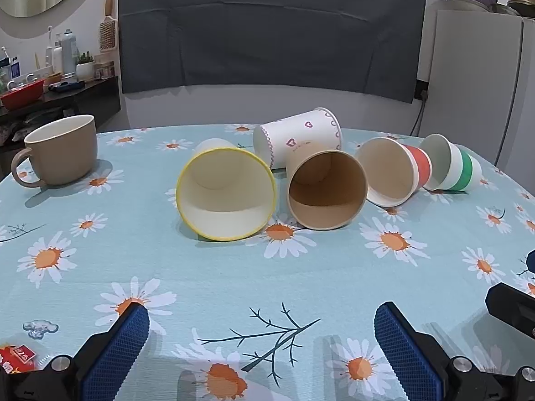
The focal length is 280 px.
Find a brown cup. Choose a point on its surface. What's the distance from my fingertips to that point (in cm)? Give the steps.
Where the fingertips would meet: pixel (259, 299), depth ≈ 13.1 cm
Brown cup: pixel (326, 190), depth ≈ 27.4 cm
Forward = object depth - fingertip depth = 27.4 - 13.1 = 14.3 cm
Right of the fingertips ≈ 6.7 cm
Down from the fingertips ≈ -7.1 cm
Straight-line distance = √(forward² + right² + down²) = √(14.3² + 6.7² + (-7.1)²) = 17.3 cm
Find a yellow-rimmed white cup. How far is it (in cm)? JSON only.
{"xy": [225, 194], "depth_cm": 23.4}
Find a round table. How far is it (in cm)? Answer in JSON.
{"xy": [170, 266], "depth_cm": 19.6}
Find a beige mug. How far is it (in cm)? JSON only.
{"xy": [59, 149], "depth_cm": 25.1}
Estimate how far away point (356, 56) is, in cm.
87.1
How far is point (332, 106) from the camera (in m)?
0.992
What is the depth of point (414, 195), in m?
0.313
